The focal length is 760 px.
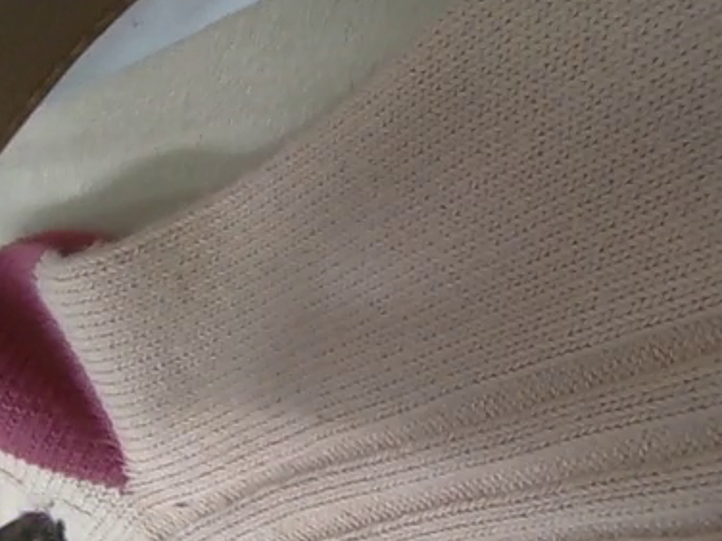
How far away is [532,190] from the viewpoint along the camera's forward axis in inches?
3.85

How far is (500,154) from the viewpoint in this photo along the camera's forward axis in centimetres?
9.9

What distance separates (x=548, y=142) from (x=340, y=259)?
3.6cm

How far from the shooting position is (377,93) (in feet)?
0.350

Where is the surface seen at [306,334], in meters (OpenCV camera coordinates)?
(-0.008, 0.010, 0.119)

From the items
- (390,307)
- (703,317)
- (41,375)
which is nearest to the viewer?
(703,317)

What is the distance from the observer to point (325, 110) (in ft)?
0.376

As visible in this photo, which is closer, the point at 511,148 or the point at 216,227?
the point at 511,148

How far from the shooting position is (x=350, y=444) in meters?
0.117

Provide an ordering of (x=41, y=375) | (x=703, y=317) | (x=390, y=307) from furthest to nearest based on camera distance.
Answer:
(x=41, y=375), (x=390, y=307), (x=703, y=317)

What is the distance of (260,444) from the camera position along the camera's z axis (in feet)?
0.408

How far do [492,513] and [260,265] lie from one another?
5.2cm

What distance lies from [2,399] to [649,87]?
0.371ft

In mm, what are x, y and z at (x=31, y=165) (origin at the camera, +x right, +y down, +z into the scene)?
(-62, -20, 147)

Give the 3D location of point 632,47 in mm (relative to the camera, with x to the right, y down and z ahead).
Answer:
(32, -26, 88)

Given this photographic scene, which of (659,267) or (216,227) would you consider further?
(216,227)

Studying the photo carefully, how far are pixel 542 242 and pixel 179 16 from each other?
6.9cm

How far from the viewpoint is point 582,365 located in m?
0.097

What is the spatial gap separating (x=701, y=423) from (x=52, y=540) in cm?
8.2

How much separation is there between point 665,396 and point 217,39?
8.5 cm

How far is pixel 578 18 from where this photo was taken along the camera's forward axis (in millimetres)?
90

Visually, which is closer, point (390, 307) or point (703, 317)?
point (703, 317)

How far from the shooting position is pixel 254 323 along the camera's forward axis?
0.405ft
